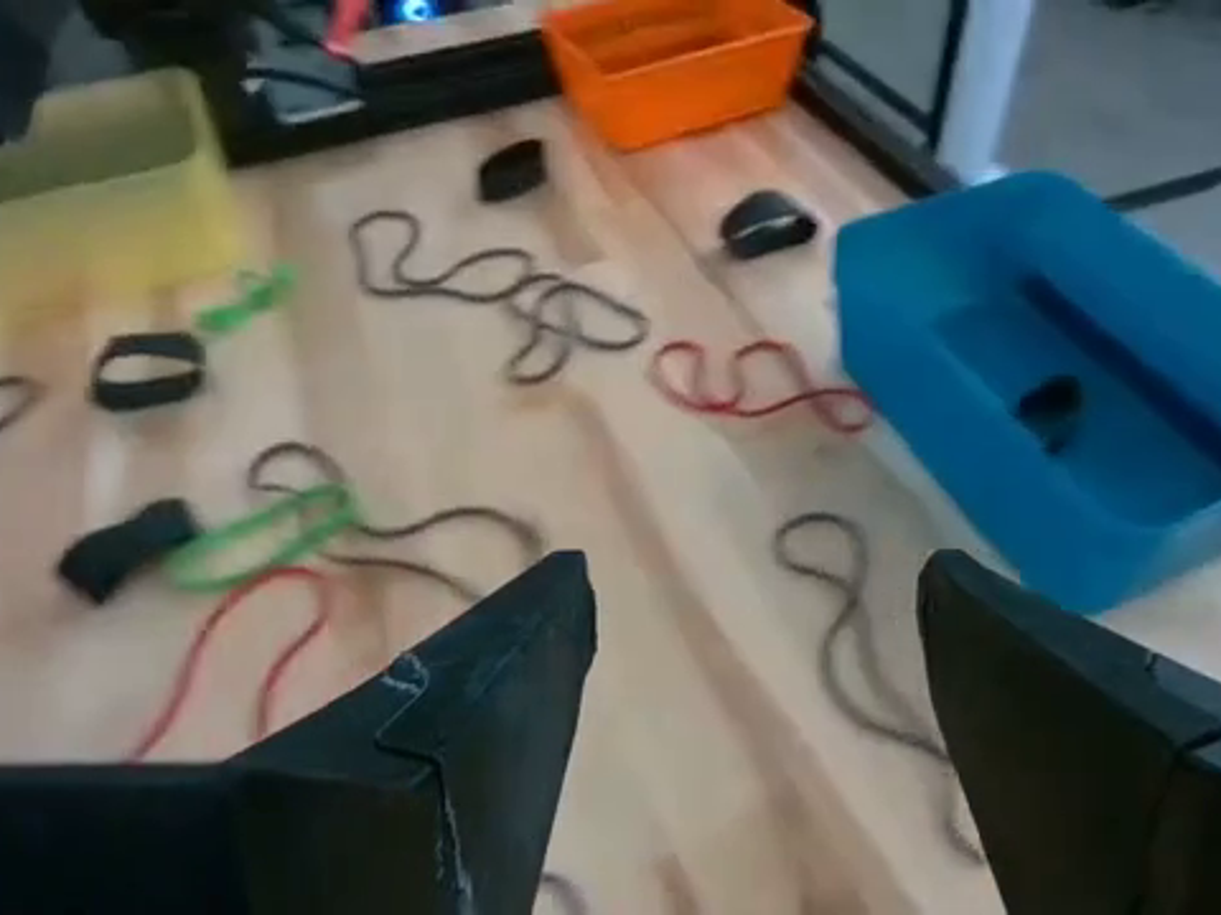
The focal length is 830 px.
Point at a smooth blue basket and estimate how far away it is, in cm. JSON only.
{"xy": [1008, 291], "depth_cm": 41.9}
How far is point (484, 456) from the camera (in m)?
0.36
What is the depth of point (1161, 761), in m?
0.06
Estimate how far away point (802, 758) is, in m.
0.27
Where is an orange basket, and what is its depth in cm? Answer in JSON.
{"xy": [675, 64], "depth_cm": 50.0}
